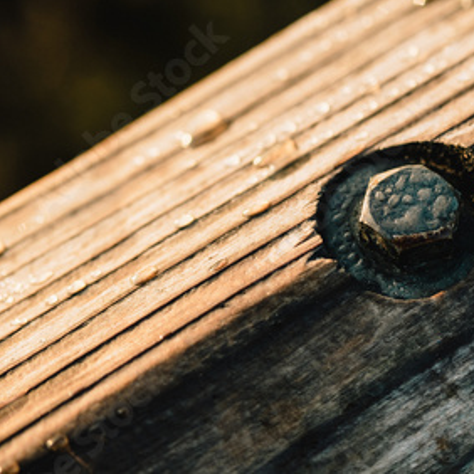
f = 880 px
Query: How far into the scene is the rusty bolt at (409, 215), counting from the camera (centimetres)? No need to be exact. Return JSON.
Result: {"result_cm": 16}
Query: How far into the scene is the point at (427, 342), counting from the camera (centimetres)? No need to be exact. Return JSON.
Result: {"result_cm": 16}
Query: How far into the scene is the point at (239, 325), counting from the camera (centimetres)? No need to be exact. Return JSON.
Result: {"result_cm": 16}
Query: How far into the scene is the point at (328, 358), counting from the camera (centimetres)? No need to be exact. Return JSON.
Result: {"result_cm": 16}
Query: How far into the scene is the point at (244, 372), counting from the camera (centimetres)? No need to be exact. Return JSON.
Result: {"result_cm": 16}
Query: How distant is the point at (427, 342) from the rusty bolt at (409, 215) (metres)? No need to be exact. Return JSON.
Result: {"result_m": 0.02}
